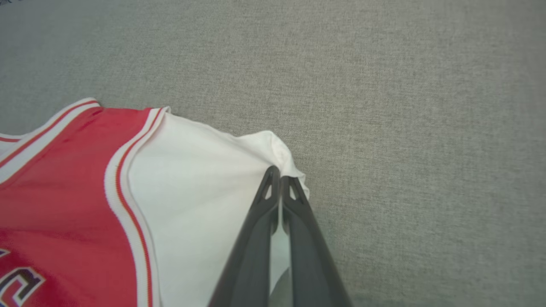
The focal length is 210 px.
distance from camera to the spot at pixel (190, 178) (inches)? It's about 5.3 in away.
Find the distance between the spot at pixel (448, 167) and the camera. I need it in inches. Roughly 5.0 in.
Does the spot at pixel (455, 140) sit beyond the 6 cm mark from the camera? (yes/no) Yes
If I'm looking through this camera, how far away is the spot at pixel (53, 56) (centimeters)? Close to 21.3 cm.
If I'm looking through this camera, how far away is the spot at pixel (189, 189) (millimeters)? Approximately 133 mm.
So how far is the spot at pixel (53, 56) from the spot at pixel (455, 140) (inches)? Estimated: 14.8 in.
